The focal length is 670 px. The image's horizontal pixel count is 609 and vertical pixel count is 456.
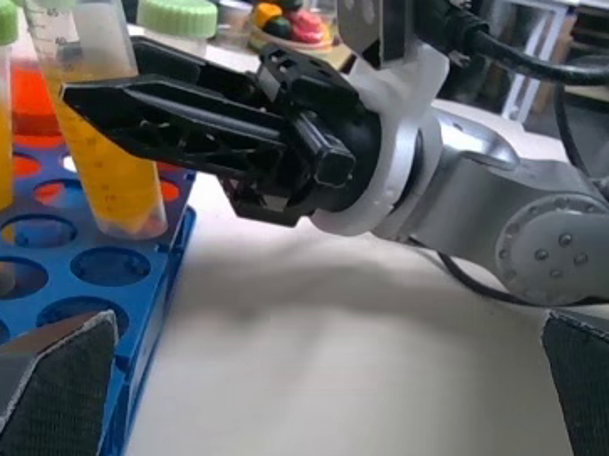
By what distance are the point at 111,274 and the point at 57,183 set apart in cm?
6.8

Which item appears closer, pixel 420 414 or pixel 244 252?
pixel 420 414

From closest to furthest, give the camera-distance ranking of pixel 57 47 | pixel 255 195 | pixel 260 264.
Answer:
pixel 57 47
pixel 255 195
pixel 260 264

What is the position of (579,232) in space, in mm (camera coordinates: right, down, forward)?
(118, 2, 290)

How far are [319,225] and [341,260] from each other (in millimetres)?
59

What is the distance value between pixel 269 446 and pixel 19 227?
0.135m

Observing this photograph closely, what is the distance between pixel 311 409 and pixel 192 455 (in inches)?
2.06

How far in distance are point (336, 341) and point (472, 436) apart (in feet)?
0.234

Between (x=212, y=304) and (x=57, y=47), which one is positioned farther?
(x=212, y=304)

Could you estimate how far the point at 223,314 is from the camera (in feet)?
0.970

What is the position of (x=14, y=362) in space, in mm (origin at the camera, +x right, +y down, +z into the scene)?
(-33, 15, 73)

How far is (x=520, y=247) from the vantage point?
295 mm

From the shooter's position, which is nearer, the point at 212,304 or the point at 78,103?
the point at 78,103

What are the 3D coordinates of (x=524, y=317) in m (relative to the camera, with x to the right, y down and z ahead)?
(0.112, 0.046, 0.340)

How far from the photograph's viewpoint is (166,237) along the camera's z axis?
0.267 metres

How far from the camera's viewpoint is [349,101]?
269mm

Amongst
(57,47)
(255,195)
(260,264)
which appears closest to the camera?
(57,47)

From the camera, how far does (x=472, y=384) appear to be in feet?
0.929

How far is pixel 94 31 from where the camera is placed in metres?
0.225

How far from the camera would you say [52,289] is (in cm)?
22.1

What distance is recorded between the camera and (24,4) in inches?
8.74

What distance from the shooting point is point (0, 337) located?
205 millimetres

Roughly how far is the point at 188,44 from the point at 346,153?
10.6cm
